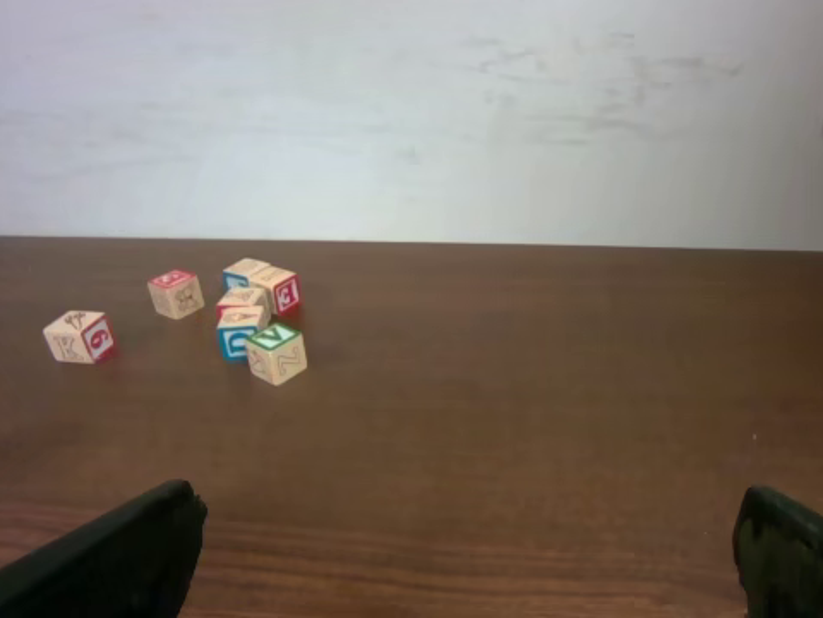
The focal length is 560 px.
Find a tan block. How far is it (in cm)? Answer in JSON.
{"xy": [174, 289], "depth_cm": 47.8}
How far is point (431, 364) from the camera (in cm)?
43.1
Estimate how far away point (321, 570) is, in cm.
27.5
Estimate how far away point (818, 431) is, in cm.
36.4
